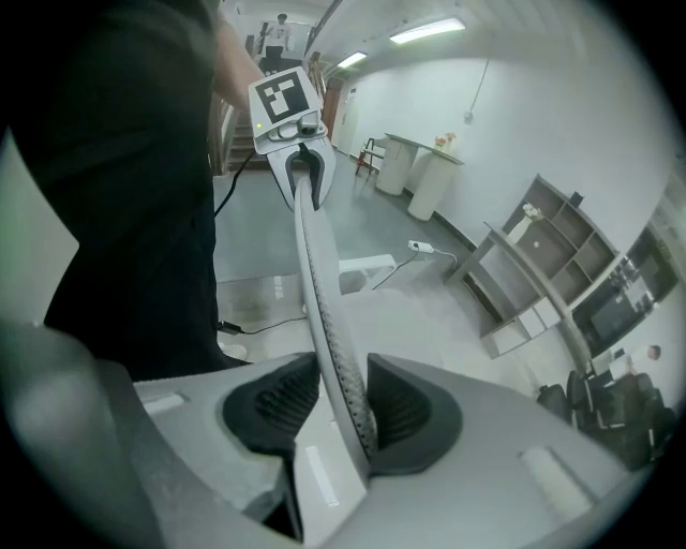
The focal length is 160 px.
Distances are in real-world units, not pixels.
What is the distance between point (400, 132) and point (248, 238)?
2896 millimetres

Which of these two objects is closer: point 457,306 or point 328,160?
point 328,160

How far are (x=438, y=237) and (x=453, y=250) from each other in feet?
0.714

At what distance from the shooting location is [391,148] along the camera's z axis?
1761 mm

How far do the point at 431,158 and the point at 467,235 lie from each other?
37.79 inches

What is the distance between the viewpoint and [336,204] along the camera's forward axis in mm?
1574

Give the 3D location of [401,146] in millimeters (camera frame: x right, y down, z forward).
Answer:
(736, -1628, 1666)

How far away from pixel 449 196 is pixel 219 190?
2705 mm

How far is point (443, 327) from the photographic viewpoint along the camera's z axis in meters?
1.196

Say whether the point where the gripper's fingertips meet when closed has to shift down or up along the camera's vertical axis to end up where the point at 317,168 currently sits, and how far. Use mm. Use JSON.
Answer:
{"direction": "up", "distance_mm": 227}

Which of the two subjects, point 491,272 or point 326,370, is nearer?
point 326,370

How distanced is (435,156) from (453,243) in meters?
0.967

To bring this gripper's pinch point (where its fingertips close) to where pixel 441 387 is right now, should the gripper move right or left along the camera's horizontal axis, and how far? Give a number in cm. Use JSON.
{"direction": "right", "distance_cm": 4.7}

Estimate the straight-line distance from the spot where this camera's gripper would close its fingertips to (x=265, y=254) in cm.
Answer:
96.3

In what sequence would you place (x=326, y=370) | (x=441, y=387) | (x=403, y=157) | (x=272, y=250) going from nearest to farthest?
1. (x=441, y=387)
2. (x=326, y=370)
3. (x=272, y=250)
4. (x=403, y=157)

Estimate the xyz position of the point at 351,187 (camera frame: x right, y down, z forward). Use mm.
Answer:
(103, -1185, 2029)

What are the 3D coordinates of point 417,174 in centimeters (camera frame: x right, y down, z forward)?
(108.9, -147.4, 202.8)

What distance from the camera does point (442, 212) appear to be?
1847mm

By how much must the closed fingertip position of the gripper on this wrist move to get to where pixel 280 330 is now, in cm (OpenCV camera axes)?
(-38.9, 30.2, 83.7)

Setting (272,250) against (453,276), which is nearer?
(272,250)

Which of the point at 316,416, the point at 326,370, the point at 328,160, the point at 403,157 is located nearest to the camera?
the point at 326,370

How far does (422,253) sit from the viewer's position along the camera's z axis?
129.0 centimetres

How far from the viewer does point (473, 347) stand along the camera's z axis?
1.100 meters

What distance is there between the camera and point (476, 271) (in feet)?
4.383

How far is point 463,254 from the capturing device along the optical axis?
148.2cm

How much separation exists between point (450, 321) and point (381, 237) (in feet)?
3.183

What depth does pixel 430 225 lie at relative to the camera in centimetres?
175.5
